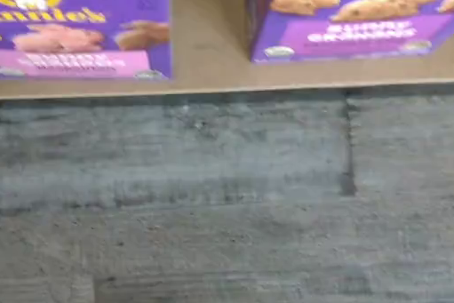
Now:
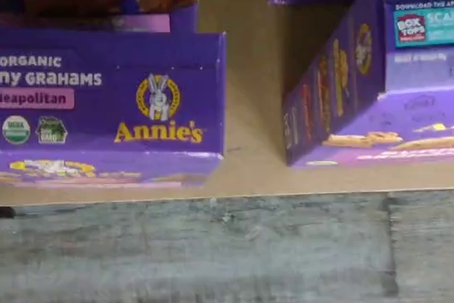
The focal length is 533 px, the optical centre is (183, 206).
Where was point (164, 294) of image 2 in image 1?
[140, 194]
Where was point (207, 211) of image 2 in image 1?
[180, 118]
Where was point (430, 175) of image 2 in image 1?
[380, 70]
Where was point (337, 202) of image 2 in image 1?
[300, 109]
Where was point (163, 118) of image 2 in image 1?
out of view
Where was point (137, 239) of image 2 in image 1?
[115, 144]
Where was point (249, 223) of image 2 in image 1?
[219, 130]
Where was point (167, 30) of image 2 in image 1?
out of view
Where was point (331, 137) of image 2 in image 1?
out of view
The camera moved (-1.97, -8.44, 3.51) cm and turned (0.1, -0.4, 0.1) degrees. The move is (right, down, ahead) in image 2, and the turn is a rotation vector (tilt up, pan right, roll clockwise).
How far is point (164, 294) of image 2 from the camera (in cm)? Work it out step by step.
In image 1: (140, 194)
Lens distortion: small
Without the rotation = (140, 194) rotated by (-0.1, 0.4, -0.1) degrees = (144, 195)
Parallax in y = 195 - 294 = -99 px
Pixels from centre = 195 - 206 = -11 px
Depth = (focal length * move down - pixels from centre * move ahead) / parallax = (533 * (-8.44) - (-11) * 3.51) / (-99) = (-4498.52 - (-38.61)) / (-99) = -4459.91 / (-99) = 45.0 cm
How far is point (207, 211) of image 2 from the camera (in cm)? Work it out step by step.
In image 1: (180, 118)
Lens distortion: small
Without the rotation = (180, 118) rotated by (-0.1, 0.4, -0.1) degrees = (184, 119)
Parallax in y = 119 - 211 = -92 px
Pixels from centre = 119 - 206 = -87 px
Depth = (focal length * move down - pixels from centre * move ahead) / parallax = (533 * (-8.44) - (-87) * 3.51) / (-92) = (-4498.52 - (-305.37)) / (-92) = -4193.15 / (-92) = 45.6 cm
